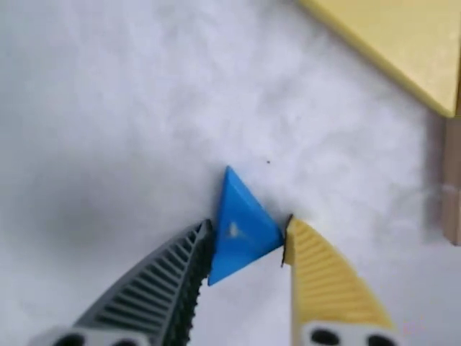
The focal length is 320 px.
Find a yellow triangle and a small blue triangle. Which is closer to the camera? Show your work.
Yellow triangle: pixel (395, 43), depth ≈ 8.7 cm
Small blue triangle: pixel (240, 228), depth ≈ 11.3 cm
Compare the depths: 8.7 < 11.3
Closer: yellow triangle
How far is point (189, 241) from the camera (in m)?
0.109
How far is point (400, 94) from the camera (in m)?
0.102
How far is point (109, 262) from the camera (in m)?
0.128
